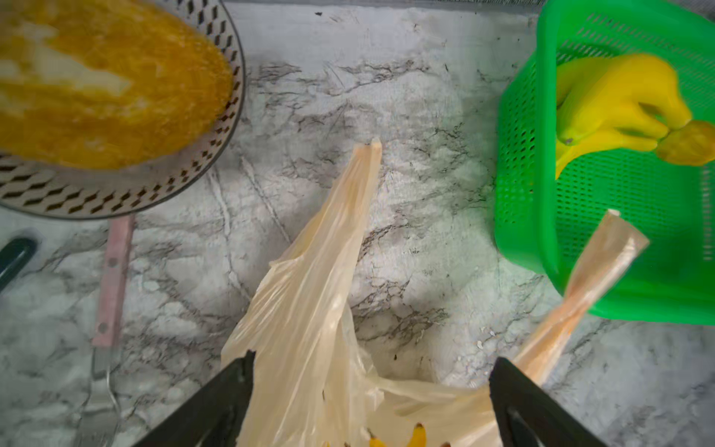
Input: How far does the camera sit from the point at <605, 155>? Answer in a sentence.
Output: The camera sees the point at <605, 155> at a depth of 32.2 centimeters.
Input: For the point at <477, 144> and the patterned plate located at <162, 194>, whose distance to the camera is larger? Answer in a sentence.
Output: Comparing how far the point at <477, 144> and the patterned plate located at <162, 194> are from the camera, the farther is the point at <477, 144>.
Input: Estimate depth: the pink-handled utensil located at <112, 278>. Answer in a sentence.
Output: The photo places the pink-handled utensil located at <112, 278> at a depth of 19.2 centimeters.
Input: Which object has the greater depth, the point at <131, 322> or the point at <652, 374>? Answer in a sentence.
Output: In this photo, of the point at <131, 322> and the point at <652, 374>, the more distant one is the point at <652, 374>.
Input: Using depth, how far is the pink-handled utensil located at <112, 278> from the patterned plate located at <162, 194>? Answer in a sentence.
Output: As the crow flies, the pink-handled utensil located at <112, 278> to the patterned plate located at <162, 194> is 7.9 centimeters.
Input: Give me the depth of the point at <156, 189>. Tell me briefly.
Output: The depth at the point at <156, 189> is 18.7 centimeters.
